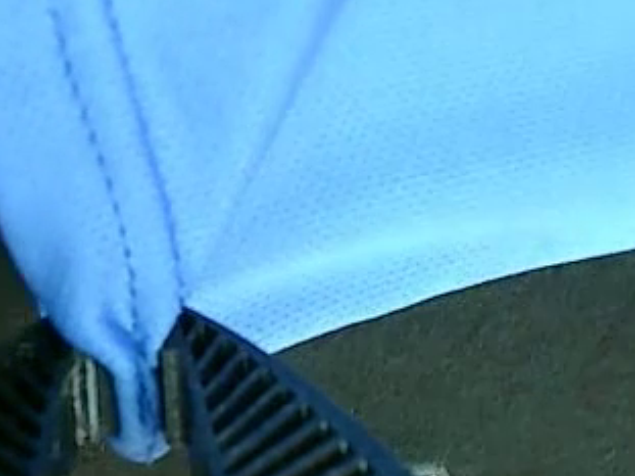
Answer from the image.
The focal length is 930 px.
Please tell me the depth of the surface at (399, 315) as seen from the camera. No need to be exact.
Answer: 8 inches.
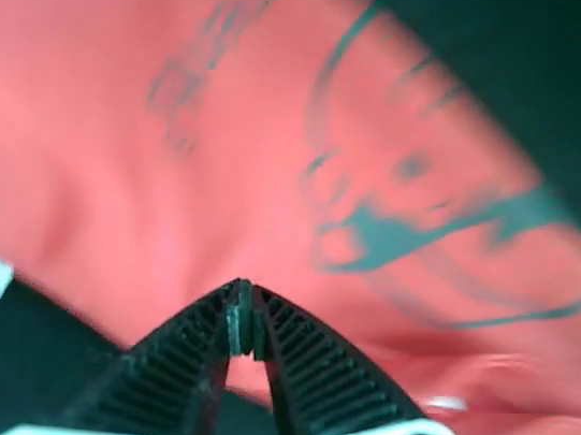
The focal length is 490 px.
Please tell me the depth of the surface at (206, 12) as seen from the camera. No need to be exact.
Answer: 7 inches.
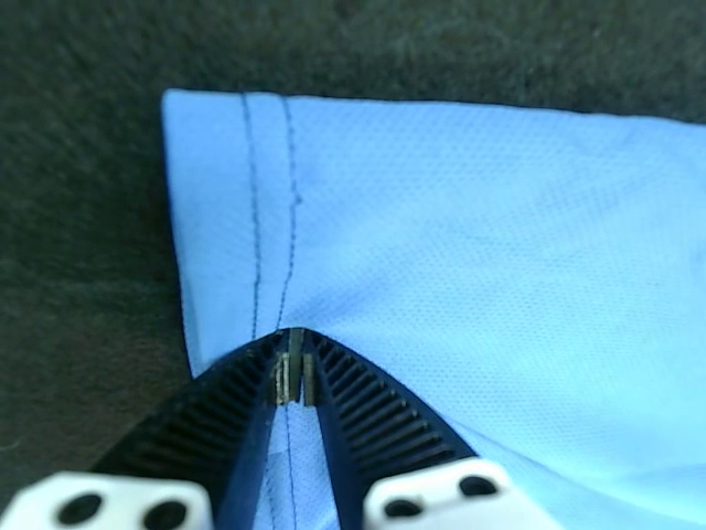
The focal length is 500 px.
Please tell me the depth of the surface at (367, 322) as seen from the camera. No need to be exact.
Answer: 5 inches.
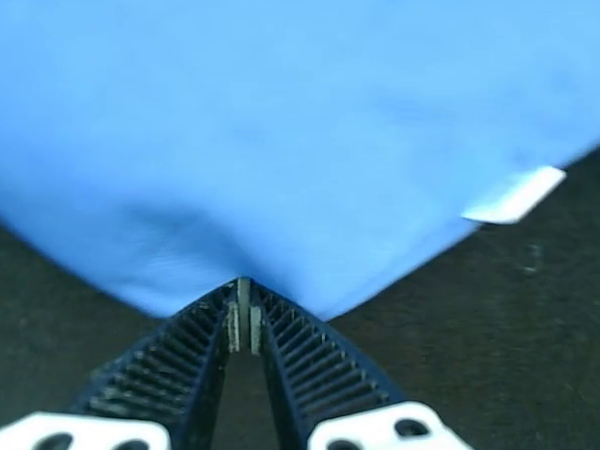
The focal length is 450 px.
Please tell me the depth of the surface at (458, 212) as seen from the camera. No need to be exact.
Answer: 5 inches.
